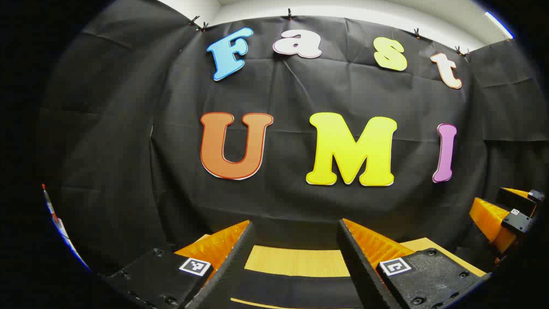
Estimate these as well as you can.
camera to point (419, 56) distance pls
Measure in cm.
53.4

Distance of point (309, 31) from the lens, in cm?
61.8

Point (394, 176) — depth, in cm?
56.2

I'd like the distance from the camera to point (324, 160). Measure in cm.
60.0

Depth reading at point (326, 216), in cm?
60.3

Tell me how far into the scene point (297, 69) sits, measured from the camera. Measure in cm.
61.7

